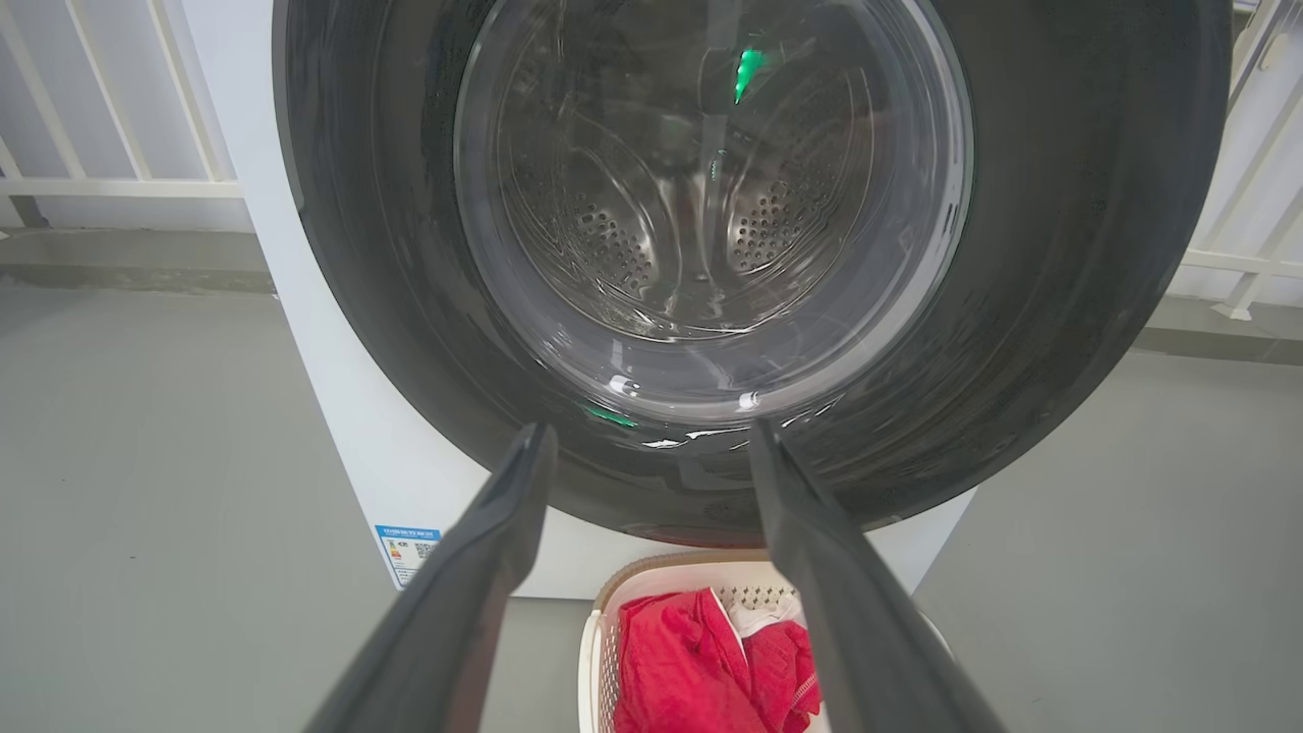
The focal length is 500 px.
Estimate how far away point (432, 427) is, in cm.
45.3
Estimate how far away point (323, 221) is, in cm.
31.8
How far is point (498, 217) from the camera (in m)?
0.358
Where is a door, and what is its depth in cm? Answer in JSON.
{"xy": [650, 426], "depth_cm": 40.5}
